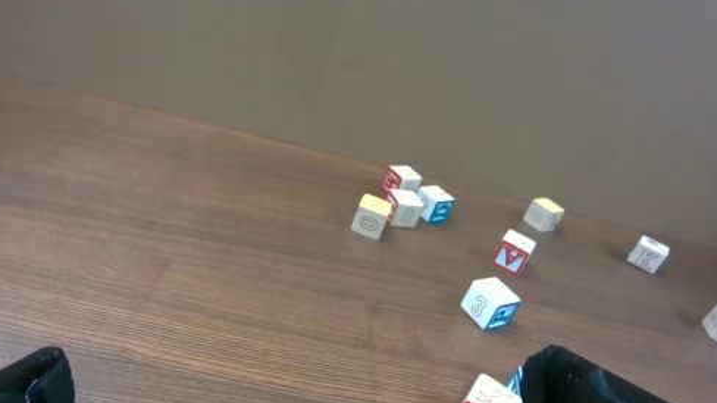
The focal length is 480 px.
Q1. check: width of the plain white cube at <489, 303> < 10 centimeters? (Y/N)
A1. Y

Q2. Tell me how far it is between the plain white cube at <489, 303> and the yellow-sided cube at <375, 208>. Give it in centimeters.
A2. 13.9 centimeters

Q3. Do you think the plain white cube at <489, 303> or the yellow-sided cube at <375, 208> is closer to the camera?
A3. the plain white cube

